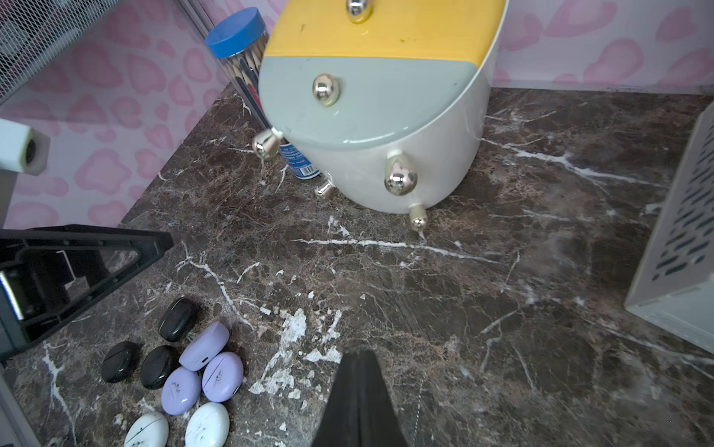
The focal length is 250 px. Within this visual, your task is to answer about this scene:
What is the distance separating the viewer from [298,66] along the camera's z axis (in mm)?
224

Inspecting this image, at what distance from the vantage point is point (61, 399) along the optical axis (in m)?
0.37

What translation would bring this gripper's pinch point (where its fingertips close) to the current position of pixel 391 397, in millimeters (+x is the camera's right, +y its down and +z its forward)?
(39, 117, 164)

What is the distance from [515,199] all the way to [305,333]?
1.007ft

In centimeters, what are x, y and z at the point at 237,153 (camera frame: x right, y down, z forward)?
(-23.8, -13.4, 51.1)

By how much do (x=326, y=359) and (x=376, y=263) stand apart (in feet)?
0.40

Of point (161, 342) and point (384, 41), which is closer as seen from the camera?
point (384, 41)

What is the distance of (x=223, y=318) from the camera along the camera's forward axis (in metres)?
0.36

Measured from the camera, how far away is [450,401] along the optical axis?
0.24 m

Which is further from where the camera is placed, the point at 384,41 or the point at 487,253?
the point at 487,253

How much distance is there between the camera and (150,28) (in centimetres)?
52.5

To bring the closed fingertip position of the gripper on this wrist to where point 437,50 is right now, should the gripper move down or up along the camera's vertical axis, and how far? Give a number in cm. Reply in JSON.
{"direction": "up", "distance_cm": 16.9}

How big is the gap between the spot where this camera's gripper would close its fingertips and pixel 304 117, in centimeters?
18.0

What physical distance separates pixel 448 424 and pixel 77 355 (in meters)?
0.56

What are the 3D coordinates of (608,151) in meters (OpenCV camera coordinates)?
(0.317, -0.084, 0.310)

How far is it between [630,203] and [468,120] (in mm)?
234

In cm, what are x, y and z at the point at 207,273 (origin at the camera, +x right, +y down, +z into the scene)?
(-23.4, 7.3, 39.9)

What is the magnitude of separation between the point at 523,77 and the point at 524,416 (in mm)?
444

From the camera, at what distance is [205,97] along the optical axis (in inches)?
25.57

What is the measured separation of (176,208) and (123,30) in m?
0.34

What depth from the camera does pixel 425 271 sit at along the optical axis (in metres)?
0.31

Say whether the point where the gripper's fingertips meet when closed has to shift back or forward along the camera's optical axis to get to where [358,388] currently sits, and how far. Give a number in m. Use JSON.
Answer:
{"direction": "back", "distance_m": 0.019}

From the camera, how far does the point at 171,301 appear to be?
0.39 meters

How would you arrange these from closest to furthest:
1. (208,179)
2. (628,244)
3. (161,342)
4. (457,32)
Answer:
(457,32) → (628,244) → (161,342) → (208,179)

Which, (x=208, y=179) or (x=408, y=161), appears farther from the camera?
(x=208, y=179)

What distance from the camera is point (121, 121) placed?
1.707 ft

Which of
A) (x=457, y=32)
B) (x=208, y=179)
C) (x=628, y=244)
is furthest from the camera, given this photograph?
(x=208, y=179)
